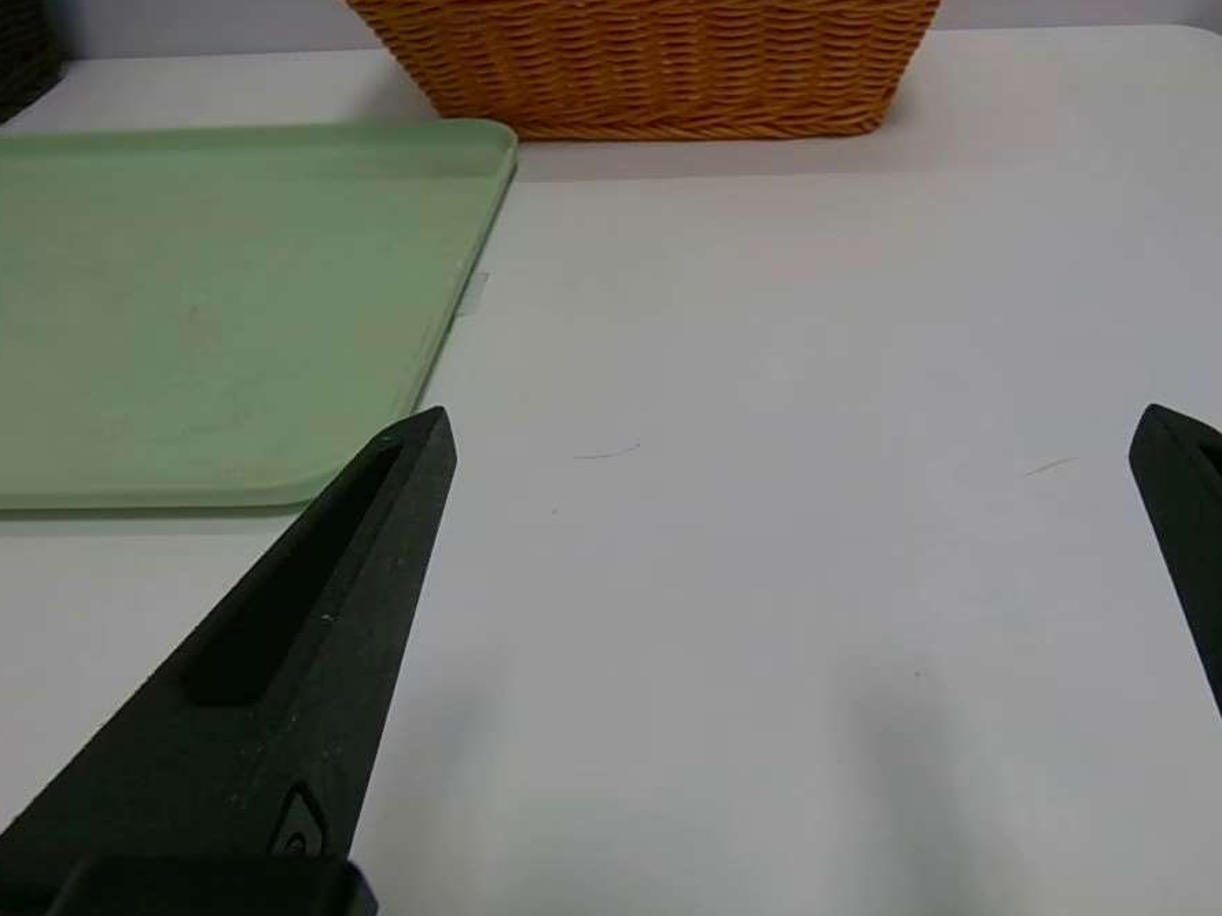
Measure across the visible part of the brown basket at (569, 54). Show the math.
Real size: about 24.1 cm
Edge pixels: (396, 56), (909, 56)
Size in the image = 909 - 396 = 513 px
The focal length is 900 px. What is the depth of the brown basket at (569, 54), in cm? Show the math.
Distance from the camera = focal length * real size / size in the image = 900 * 24.1 / 513 = 42.3 cm
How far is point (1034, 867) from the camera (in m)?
0.174
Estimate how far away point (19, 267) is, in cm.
37.2
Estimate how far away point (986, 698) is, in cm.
20.3
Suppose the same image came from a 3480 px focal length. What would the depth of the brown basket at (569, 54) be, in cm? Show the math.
Distance from the camera = focal length * real size / size in the image = 3480 * 24.1 / 513 = 163.5 cm
